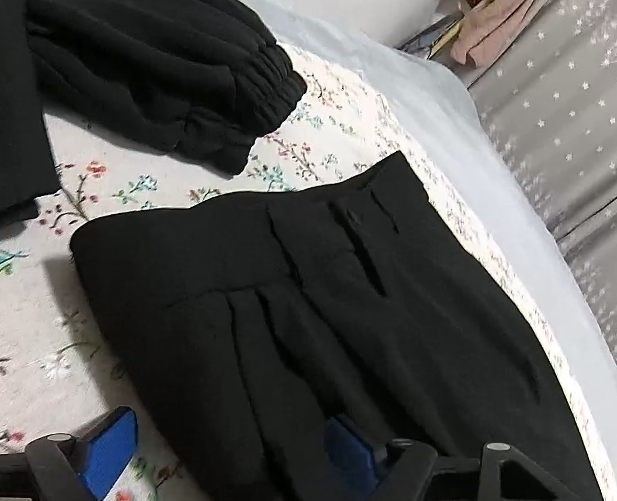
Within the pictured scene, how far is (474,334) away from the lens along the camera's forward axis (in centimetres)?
31.1

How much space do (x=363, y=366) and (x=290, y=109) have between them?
0.163 metres

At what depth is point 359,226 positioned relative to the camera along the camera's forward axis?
0.923 ft

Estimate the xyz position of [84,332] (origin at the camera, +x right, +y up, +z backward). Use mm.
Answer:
(-81, -28, -140)

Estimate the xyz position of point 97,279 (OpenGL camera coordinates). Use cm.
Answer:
(-7.6, -0.9, -14.3)

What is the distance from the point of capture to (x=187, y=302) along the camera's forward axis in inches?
6.07

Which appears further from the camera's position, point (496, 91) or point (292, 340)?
point (496, 91)

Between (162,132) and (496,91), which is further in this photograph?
(496,91)

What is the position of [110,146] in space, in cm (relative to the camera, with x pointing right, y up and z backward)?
(-10.0, 5.7, -20.5)

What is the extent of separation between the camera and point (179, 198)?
21.6cm

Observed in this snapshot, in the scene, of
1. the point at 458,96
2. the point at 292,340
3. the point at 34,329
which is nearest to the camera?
the point at 34,329

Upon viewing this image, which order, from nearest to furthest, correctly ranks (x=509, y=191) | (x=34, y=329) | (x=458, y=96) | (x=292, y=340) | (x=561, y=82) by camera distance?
1. (x=34, y=329)
2. (x=292, y=340)
3. (x=509, y=191)
4. (x=458, y=96)
5. (x=561, y=82)

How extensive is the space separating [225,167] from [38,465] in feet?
0.666

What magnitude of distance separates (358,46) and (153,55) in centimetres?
65.9

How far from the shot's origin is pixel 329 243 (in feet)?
0.812

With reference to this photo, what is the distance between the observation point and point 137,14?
19.3 centimetres

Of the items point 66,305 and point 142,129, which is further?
point 142,129

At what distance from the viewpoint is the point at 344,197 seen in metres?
0.298

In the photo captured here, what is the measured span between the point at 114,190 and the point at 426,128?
25.11 inches

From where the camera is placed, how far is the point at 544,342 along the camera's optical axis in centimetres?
50.0

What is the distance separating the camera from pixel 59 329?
0.134 m

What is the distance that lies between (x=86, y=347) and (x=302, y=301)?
105mm

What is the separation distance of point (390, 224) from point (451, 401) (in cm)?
13.9
